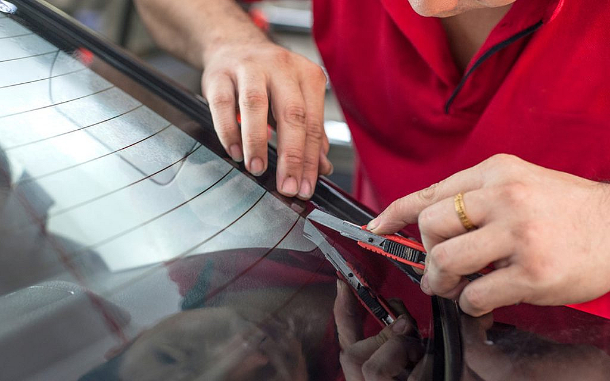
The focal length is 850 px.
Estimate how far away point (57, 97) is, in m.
0.484
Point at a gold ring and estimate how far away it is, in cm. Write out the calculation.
Position in the image: (462, 212)
Edge pixels: (456, 194), (469, 230)
Apparent size = √((469 - 456)² + (230 - 194)²) = 38 px
Real size ≈ 2.0 cm
Depth = focal length × real size / apparent size = 850 × 2.0 / 38 = 44.7 cm
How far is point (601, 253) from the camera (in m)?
0.461
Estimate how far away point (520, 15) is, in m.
0.581
